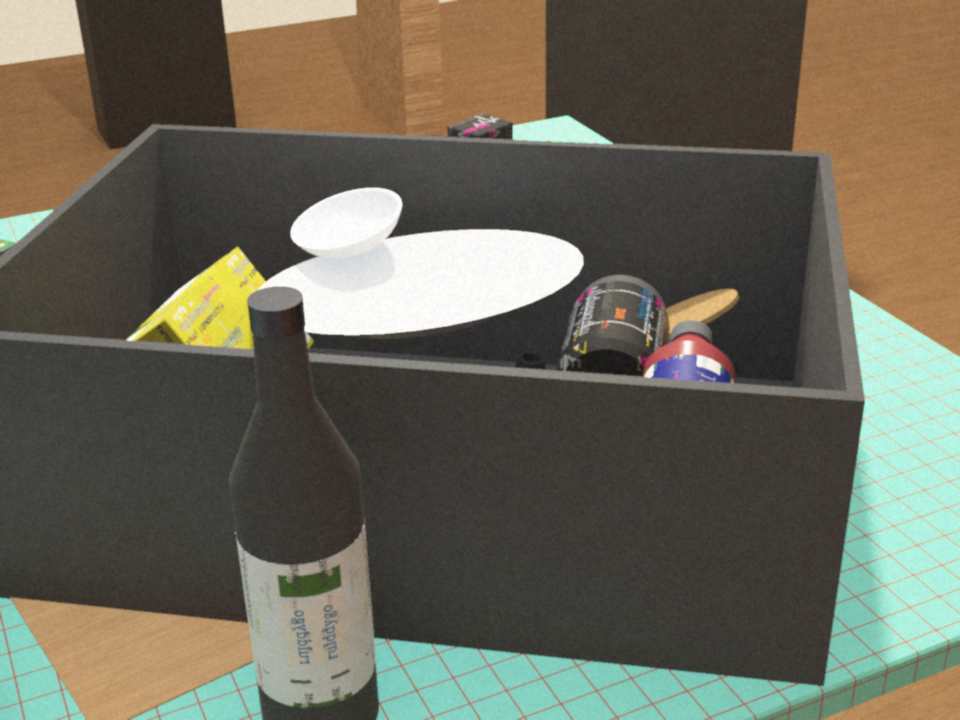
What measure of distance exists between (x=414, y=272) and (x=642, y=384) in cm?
35.6

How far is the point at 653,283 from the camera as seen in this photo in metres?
1.174

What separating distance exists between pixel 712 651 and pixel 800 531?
11.4cm

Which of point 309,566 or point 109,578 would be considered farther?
point 109,578

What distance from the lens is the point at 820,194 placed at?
41.21 inches

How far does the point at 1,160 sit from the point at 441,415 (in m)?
3.798

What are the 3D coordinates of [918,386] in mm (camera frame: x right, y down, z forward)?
(398, 24, 1191)

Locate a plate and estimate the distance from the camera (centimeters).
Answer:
[429, 282], 105.8 centimeters

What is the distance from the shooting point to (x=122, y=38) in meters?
4.148

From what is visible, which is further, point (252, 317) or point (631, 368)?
point (631, 368)

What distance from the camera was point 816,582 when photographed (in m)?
0.824

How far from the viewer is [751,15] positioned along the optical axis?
96.31 inches

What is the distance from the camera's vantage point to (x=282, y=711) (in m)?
0.810

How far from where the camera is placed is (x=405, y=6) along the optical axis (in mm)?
4091

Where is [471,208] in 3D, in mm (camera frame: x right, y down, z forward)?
(-8, -135, 1169)

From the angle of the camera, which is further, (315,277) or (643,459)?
(315,277)

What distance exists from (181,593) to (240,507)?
21.4 centimetres

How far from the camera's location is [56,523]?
3.001 feet
